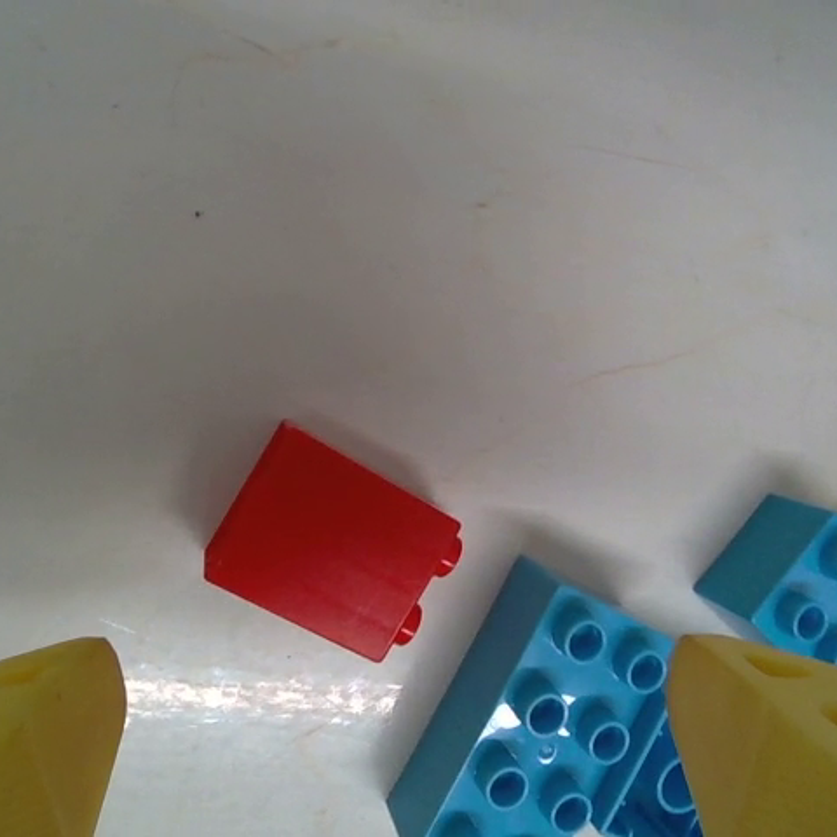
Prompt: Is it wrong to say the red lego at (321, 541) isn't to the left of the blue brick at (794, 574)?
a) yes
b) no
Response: a)

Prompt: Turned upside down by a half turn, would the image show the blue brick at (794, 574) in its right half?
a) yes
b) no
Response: b)

